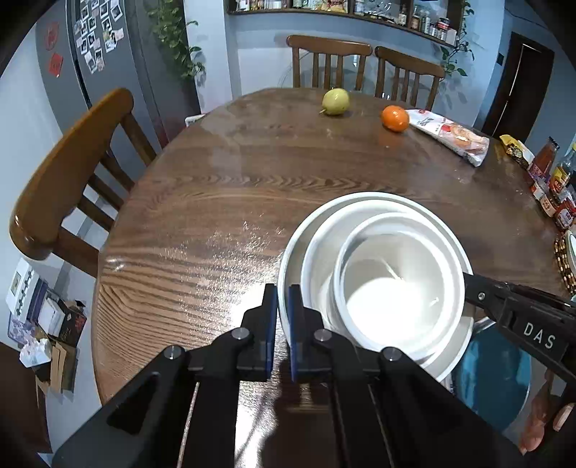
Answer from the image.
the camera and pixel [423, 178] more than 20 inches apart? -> Nope.
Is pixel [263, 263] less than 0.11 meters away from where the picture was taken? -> Nope.
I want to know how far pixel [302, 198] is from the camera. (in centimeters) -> 27 centimeters.
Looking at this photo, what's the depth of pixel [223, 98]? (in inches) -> 44 inches.
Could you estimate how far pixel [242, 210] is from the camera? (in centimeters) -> 25 centimeters.
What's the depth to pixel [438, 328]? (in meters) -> 0.10 meters.
